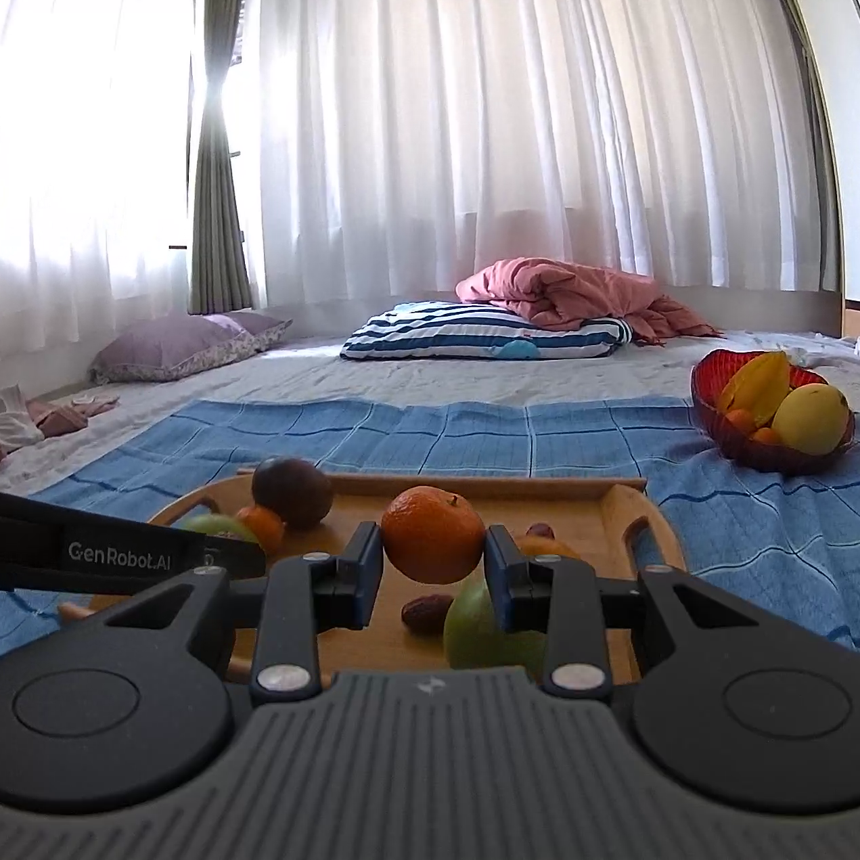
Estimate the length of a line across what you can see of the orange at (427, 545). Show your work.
Actual size ≈ 2.8 cm
Edges: (417, 580), (445, 491)
Apparent size = sqrt((445 - 417)^2 + (580 - 491)^2) = 93 px
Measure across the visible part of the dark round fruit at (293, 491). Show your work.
Actual size ≈ 6.4 cm
Edges: (258, 464), (325, 515)
Apparent size = sqrt((325 - 258)^2 + (515 - 464)^2) = 84 px
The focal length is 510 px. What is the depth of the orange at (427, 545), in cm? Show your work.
Depth = focal length * actual size / apparent size = 510 * 2.8 / 93 = 15.4 cm
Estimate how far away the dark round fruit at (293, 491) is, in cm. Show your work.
Depth = focal length * actual size / apparent size = 510 * 6.4 / 84 = 38.9 cm
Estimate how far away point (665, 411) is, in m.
0.608
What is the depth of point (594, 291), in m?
1.168
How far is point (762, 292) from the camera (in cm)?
148.0
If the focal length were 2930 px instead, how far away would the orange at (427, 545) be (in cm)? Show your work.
Depth = focal length * actual size / apparent size = 2930 * 2.8 / 93 = 88.2 cm
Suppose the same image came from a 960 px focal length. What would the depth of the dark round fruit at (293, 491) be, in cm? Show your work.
Depth = focal length * actual size / apparent size = 960 * 6.4 / 84 = 73.1 cm
